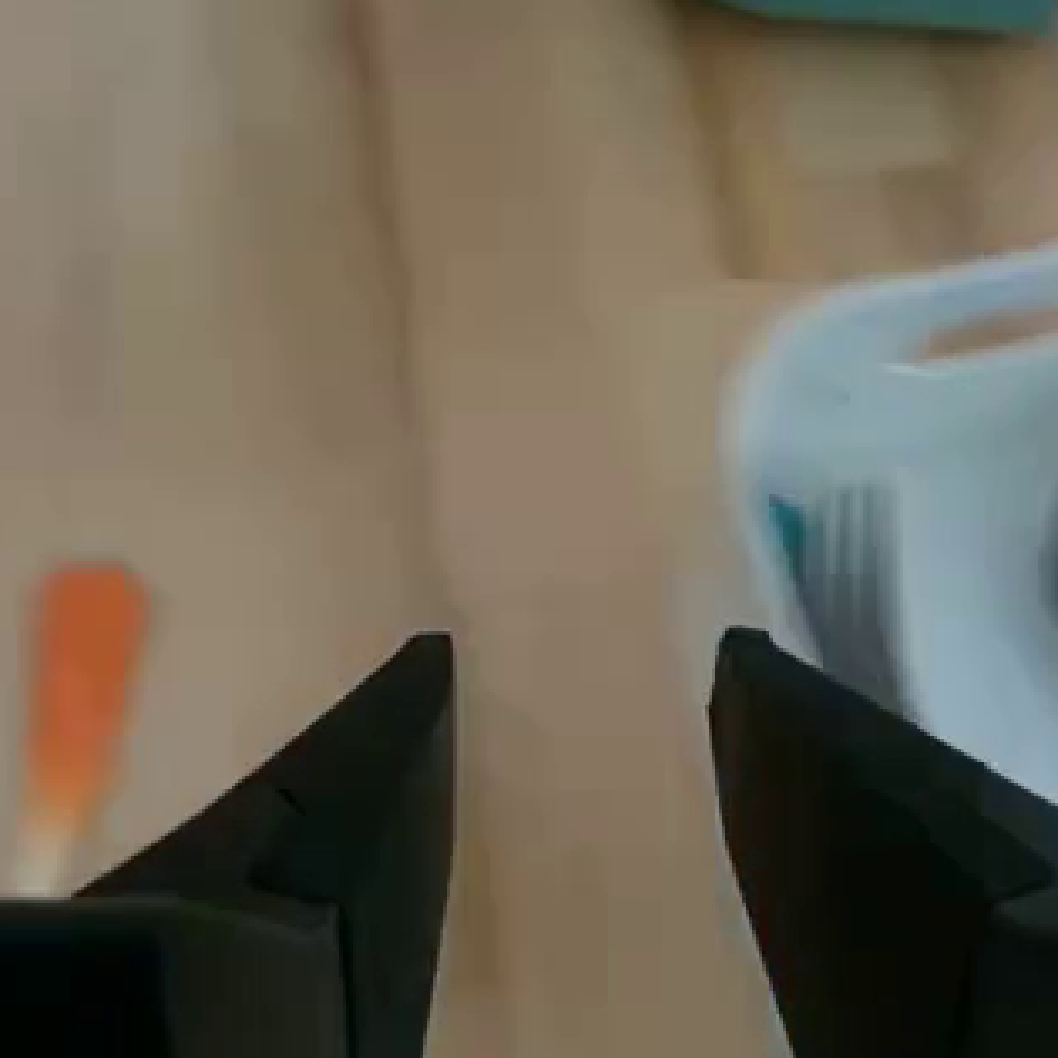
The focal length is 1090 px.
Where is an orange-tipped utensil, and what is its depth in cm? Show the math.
Pixel: (92, 602)
Edges: (30, 725), (117, 735)
Apparent size = √((117 - 30)² + (735 - 725)²) = 88 px
Actual size ≈ 1.7 cm
Distance from the camera = focal length · actual size / apparent size = 1090 · 1.7 / 88 = 21.1 cm
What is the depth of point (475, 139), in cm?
25.4
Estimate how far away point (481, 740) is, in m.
0.213
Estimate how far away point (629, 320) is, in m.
0.242
